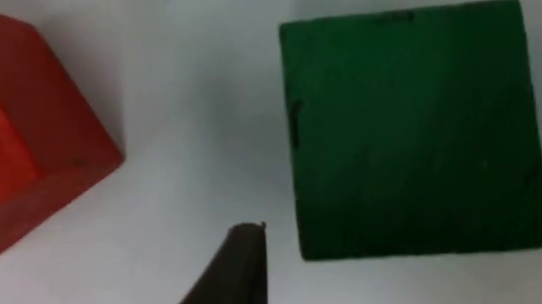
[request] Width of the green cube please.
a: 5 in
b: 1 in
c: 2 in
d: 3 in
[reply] c
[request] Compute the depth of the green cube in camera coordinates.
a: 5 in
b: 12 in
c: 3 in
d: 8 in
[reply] a
